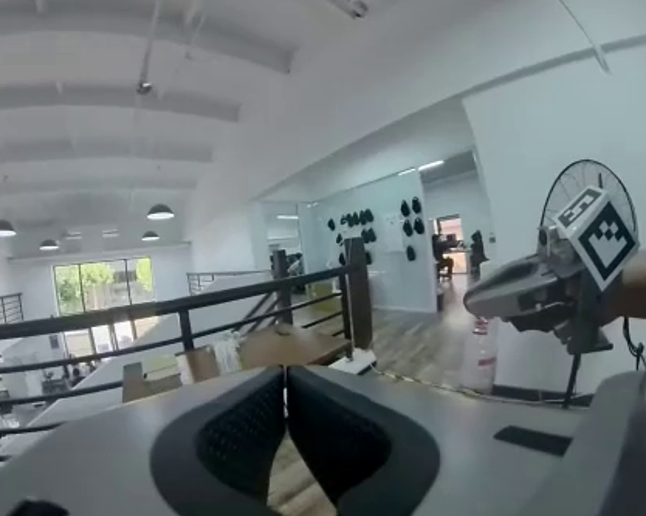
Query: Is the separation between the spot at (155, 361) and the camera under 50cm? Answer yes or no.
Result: No.
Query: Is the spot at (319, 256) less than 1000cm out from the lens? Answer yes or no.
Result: Yes.
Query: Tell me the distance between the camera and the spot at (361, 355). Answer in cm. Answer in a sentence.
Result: It's roughly 228cm from the lens.
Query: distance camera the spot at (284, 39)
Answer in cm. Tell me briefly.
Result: About 216cm from the camera.
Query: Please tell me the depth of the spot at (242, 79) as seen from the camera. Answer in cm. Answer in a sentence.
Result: Its depth is about 276cm.
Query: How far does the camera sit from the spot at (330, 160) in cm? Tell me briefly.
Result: 256cm.
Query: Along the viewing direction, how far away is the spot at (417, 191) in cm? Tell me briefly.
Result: Roughly 375cm.
